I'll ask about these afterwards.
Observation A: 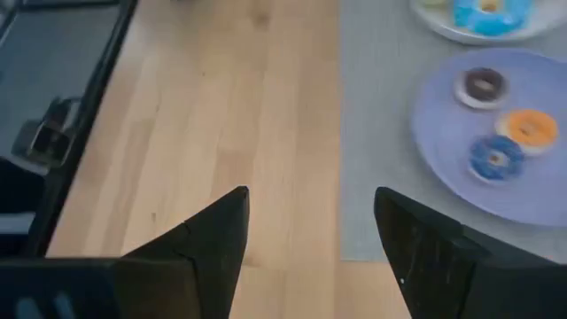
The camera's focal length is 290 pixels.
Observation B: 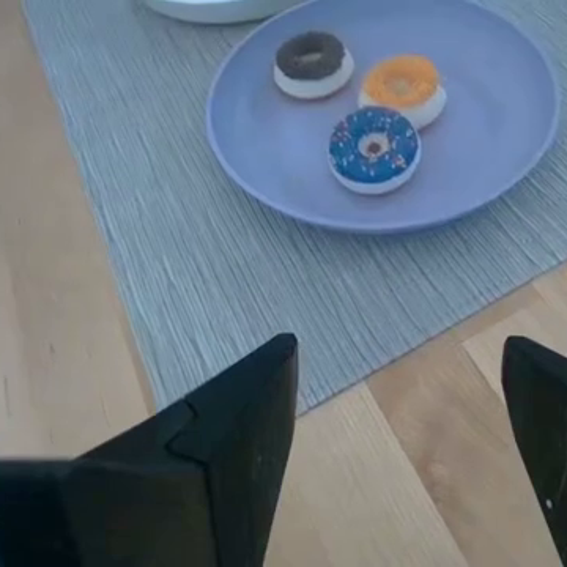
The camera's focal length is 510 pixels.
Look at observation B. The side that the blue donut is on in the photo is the right.
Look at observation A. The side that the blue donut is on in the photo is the right.
